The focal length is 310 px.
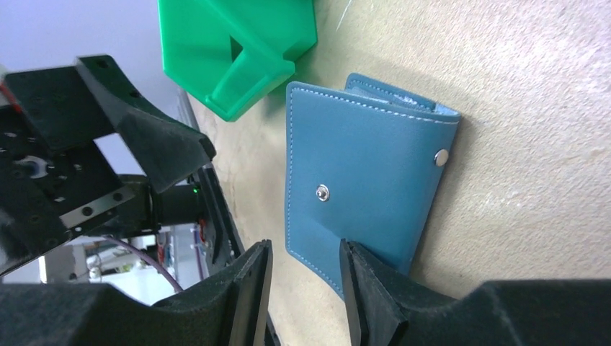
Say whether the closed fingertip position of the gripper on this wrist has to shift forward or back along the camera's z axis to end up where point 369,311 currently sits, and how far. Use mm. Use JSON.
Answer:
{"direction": "back", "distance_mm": 47}

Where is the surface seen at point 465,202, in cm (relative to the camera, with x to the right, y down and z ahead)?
(5.8, 0.9, 11.7)

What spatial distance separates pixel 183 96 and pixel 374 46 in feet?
1.926

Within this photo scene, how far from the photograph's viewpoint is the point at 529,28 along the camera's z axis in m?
0.094

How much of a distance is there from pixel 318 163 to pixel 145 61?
1.934 ft

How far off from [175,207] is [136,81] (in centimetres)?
32.2

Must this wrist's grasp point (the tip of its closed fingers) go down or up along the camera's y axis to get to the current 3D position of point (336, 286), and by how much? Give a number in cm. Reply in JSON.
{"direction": "down", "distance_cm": 3.3}

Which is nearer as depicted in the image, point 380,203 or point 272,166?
point 380,203

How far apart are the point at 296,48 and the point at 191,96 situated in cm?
46.1

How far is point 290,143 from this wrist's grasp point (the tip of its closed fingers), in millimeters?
47

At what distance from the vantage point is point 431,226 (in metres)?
0.131

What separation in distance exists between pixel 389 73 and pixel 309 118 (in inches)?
1.69

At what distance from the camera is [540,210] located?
95mm

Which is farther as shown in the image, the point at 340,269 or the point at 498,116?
the point at 340,269

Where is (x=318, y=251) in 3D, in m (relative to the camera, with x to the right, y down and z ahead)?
(0.004, 0.040, 0.171)

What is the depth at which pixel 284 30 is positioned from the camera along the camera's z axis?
181 millimetres

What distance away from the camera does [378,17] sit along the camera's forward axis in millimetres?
149

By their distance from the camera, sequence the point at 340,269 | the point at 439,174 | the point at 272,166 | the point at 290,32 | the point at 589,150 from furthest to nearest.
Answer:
1. the point at 272,166
2. the point at 290,32
3. the point at 340,269
4. the point at 439,174
5. the point at 589,150

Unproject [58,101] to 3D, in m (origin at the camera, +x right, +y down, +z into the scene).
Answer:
(-0.157, -0.047, 0.192)

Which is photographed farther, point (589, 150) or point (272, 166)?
point (272, 166)

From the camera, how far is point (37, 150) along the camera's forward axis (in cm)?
18.6

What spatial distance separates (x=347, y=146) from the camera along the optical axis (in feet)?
0.439

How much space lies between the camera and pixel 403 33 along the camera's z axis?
0.137 metres

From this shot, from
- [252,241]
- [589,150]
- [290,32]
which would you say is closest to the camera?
[589,150]

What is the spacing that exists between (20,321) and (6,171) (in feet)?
0.627

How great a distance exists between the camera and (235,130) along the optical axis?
358 mm

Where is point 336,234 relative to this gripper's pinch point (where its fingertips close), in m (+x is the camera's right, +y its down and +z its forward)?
(0.014, 0.002, 0.007)
